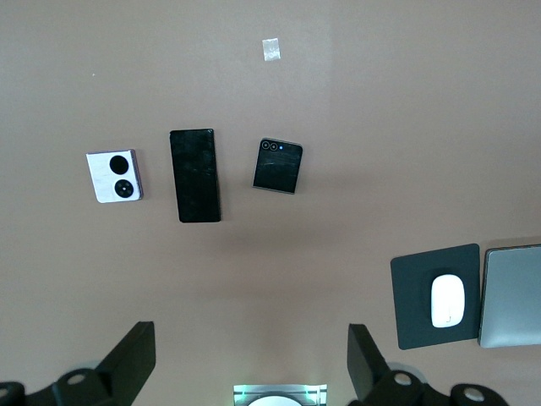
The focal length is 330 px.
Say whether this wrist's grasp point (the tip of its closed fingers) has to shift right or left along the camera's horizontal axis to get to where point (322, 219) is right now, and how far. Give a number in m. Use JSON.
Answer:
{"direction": "right", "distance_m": 0.097}

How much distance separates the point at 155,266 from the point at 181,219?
10.9 cm

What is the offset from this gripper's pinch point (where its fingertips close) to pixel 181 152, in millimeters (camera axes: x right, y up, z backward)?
(-139, 150, -369)

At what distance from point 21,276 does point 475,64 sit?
867 millimetres

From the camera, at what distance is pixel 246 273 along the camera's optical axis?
23.87 inches

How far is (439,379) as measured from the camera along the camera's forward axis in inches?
26.57

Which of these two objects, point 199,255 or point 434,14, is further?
point 199,255

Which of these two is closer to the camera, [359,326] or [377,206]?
[359,326]

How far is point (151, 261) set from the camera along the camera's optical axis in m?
0.60

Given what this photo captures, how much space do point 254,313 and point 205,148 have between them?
32.4 centimetres

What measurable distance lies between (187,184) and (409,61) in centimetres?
40.3

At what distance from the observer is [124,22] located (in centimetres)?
48.7

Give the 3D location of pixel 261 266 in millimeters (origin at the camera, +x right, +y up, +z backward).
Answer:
(-21, -110, -603)

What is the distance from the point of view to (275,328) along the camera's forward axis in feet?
2.10

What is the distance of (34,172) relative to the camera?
0.56 metres

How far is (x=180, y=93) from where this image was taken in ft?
1.70

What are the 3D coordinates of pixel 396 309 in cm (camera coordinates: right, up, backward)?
(23.5, -19.6, -62.4)

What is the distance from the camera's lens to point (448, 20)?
483 millimetres

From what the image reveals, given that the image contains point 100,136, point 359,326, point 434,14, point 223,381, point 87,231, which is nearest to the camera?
point 359,326

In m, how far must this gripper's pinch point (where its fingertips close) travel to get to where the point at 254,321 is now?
0.50

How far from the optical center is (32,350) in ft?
2.16

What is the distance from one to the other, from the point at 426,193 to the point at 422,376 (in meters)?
0.40

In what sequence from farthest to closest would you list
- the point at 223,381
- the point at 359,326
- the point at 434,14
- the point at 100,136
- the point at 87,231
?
the point at 223,381 > the point at 87,231 > the point at 100,136 > the point at 434,14 > the point at 359,326

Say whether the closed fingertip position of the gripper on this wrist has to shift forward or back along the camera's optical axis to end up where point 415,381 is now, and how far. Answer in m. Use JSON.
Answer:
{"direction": "back", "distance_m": 0.060}

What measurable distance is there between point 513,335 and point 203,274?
2.005ft

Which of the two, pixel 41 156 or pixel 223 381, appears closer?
pixel 41 156

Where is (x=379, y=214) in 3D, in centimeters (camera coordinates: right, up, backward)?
(18.5, -1.3, -57.2)
